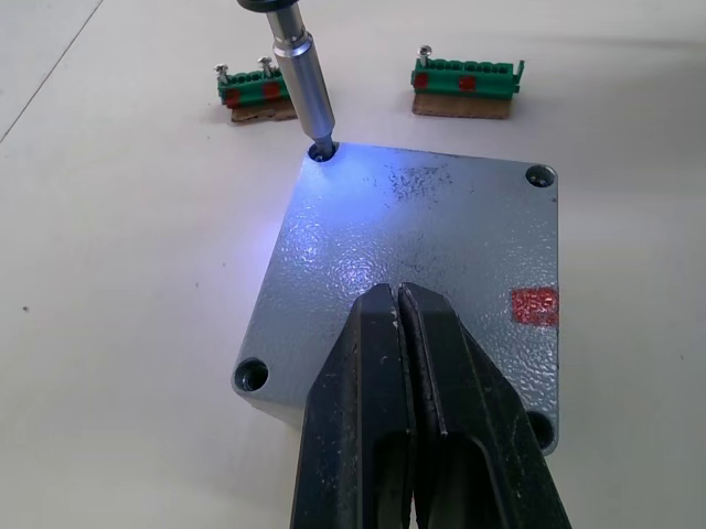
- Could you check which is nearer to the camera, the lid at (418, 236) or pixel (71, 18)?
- the lid at (418, 236)
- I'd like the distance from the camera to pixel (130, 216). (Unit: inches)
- approx. 7.3 inches
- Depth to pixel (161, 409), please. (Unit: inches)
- approx. 5.7 inches
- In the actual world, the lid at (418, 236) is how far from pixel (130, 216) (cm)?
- approx. 13.5 centimetres
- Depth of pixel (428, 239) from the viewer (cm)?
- approx. 11.1 centimetres
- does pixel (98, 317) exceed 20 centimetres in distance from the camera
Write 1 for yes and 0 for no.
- 0
